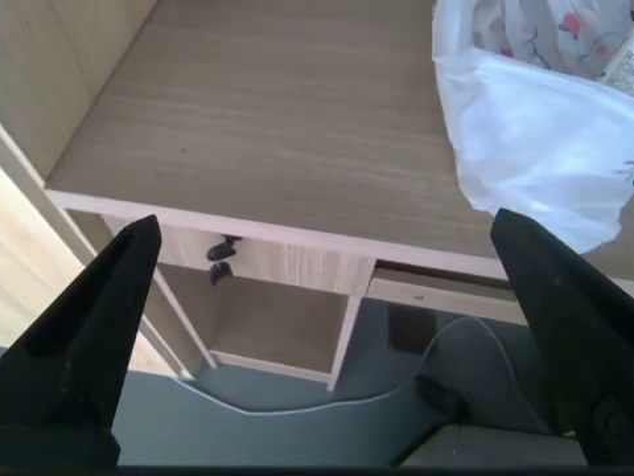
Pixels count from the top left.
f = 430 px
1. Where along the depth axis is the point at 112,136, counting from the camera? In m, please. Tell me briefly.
Measured from the camera, the point at 112,136 is 0.421 m away.
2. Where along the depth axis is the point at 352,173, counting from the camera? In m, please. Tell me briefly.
Measured from the camera, the point at 352,173 is 0.410 m away.
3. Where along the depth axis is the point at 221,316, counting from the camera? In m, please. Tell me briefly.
Measured from the camera, the point at 221,316 is 0.926 m away.
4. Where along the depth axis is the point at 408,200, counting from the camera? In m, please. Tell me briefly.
Measured from the camera, the point at 408,200 is 0.398 m away.
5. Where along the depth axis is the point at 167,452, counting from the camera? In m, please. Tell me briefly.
Measured from the camera, the point at 167,452 is 0.888 m away.
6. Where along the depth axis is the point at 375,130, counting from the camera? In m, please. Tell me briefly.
Measured from the camera, the point at 375,130 is 0.443 m away.
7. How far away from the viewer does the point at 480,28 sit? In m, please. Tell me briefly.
Measured from the camera, the point at 480,28 is 0.523 m away.
